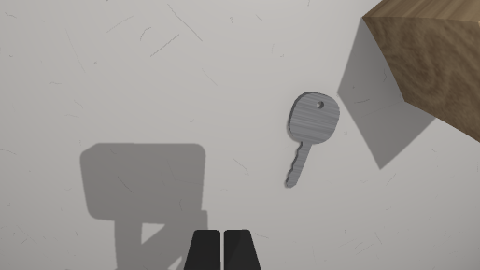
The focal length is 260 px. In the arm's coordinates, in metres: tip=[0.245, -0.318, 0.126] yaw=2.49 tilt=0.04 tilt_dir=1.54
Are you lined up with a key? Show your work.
Key: pixel (310, 127)
Going straight down, the gripper lands at: (218, 167)
Error right in the picture ~ 0.047 m
Error up in the picture ~ 0.024 m
Picture right, in the arm's axes = (cos(yaw), sin(yaw)) = (cos(2.49), sin(2.49)) = (-0.795, 0.606)
Picture up, in the arm's axes = (-sin(yaw), cos(yaw)) = (-0.606, -0.795)
Move = error right * picture right + error up * picture up = 0.047 * (-0.795, 0.606) + 0.024 * (-0.606, -0.795) = (-0.052, 0.009) m
Target = tip + move = (0.245, -0.318) + (-0.052, 0.009) = (0.193, -0.309) m
Length of the move = sqrt((-0.052)**2 + 0.009**2) = 0.053 m
Lined up (within 0.02 m)? 0.053 >= 0.02, so no
